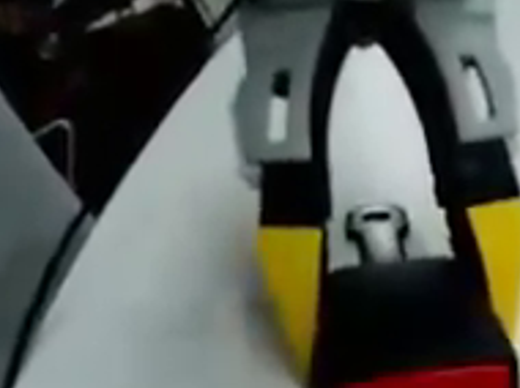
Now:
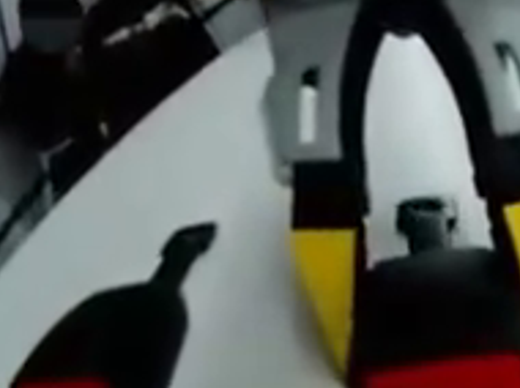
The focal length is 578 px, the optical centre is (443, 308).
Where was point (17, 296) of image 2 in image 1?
[129, 282]
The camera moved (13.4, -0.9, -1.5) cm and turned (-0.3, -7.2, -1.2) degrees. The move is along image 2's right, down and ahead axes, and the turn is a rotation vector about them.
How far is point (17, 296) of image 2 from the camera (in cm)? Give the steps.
In image 1: (129, 282)
Lens distortion: too large to triangulate
Depth by eye ≈ 27.0 cm
